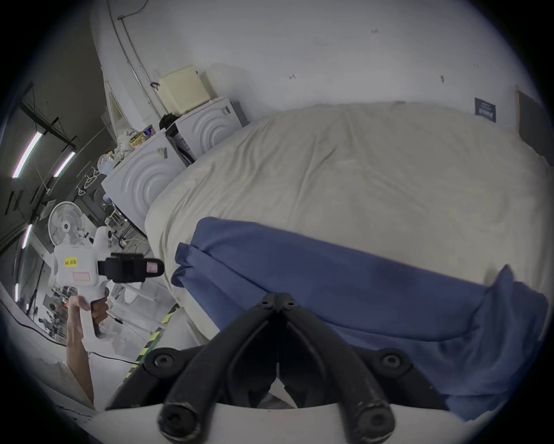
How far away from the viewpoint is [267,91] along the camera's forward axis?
104.5 cm

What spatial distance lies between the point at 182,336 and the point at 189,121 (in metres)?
1.279

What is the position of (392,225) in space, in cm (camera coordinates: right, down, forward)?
(16.0, 0.4, 19.2)

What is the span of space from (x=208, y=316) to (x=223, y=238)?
0.140 meters

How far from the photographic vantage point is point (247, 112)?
1.314 meters

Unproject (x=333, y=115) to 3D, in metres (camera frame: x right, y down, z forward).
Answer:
(0.248, -0.469, 0.596)

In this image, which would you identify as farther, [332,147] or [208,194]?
[208,194]

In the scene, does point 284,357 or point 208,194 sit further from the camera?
point 208,194

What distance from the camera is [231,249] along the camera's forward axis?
0.879 ft

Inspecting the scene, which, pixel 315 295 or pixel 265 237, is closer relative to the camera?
pixel 315 295

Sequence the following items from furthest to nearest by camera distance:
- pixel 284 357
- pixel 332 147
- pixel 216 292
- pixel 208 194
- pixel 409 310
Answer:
1. pixel 208 194
2. pixel 332 147
3. pixel 216 292
4. pixel 409 310
5. pixel 284 357

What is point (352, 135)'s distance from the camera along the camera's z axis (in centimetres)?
39.3

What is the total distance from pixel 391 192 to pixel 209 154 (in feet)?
3.139

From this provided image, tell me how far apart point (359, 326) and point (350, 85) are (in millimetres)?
1154

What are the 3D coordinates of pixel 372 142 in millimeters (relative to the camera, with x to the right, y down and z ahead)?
(238, -199, 336)

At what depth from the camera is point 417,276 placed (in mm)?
131

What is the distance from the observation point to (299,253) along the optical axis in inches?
8.46

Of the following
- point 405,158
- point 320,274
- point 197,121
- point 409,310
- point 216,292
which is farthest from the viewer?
point 197,121

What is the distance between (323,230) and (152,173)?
1.138 meters

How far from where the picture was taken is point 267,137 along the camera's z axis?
2.099 ft

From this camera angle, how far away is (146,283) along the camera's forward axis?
1.102 meters

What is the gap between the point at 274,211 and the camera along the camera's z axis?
0.299 meters

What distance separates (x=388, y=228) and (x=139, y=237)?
279.8 cm
